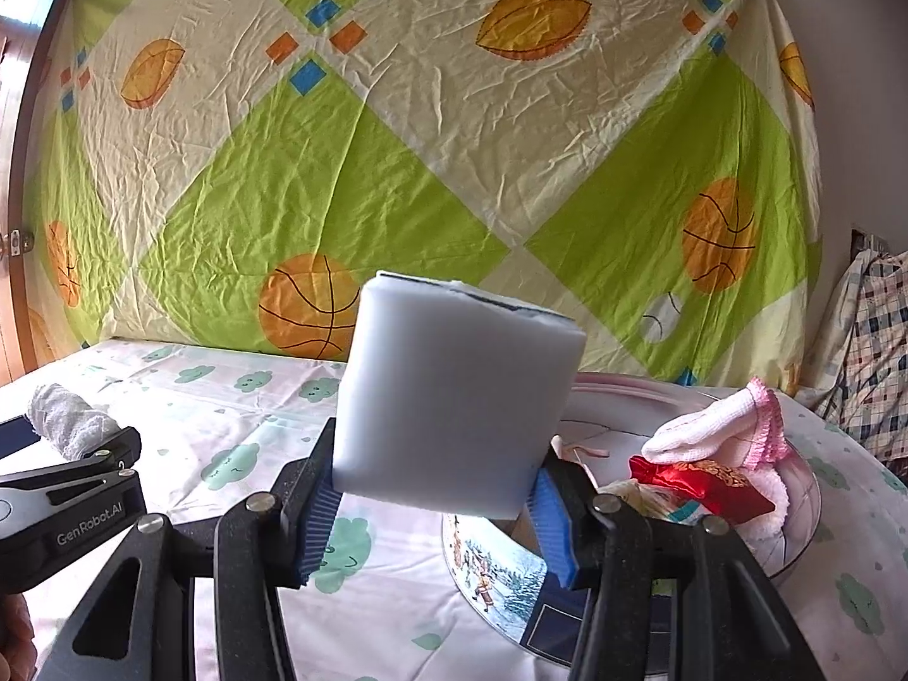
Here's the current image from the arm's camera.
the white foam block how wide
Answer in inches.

2.0 inches

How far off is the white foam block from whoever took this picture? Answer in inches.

3.4 inches

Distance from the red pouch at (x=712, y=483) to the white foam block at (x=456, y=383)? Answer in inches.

7.3 inches

